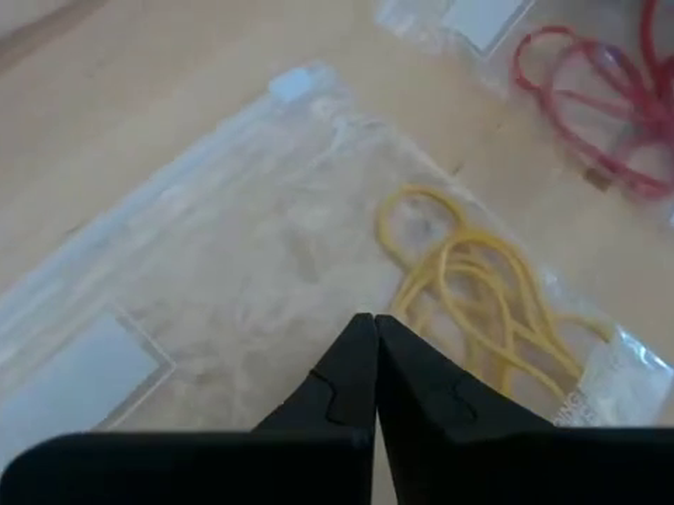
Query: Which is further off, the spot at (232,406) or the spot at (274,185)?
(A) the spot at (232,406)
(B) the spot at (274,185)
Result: (B) the spot at (274,185)
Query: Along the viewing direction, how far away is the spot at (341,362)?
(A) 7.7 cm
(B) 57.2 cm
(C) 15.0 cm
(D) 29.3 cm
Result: (A) 7.7 cm
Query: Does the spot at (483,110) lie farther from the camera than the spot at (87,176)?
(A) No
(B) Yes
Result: (B) Yes
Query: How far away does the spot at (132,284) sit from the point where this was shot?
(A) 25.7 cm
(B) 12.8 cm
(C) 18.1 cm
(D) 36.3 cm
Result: (B) 12.8 cm
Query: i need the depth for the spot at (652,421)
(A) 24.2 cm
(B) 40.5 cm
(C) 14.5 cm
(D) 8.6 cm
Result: (C) 14.5 cm
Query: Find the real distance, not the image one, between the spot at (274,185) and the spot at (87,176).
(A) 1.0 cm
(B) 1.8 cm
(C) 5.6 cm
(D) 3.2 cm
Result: (C) 5.6 cm
